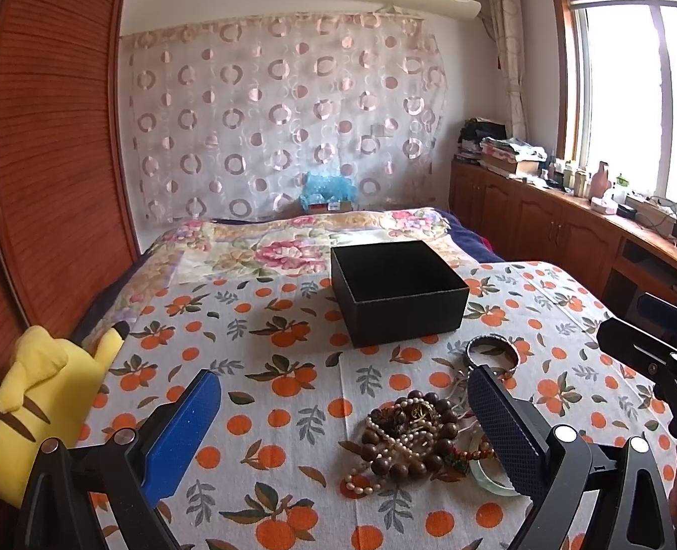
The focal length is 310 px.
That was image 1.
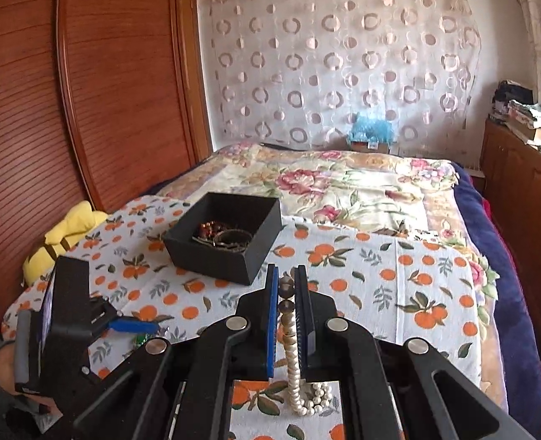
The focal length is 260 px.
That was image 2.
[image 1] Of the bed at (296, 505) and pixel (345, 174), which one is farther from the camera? pixel (345, 174)
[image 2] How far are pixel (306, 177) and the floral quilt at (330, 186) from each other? 15.7 cm
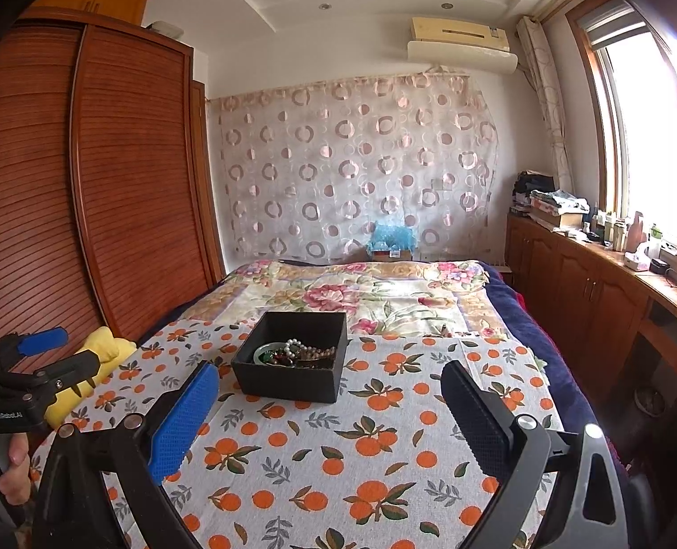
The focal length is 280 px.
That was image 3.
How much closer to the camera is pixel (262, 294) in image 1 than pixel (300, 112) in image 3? 149.0 cm
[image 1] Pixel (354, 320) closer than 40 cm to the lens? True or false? true
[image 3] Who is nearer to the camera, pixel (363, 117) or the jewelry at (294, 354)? the jewelry at (294, 354)
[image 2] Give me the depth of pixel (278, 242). 38.4 cm
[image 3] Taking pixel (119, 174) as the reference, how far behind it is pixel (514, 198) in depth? 107.7 cm
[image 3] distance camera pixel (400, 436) 25.1 cm
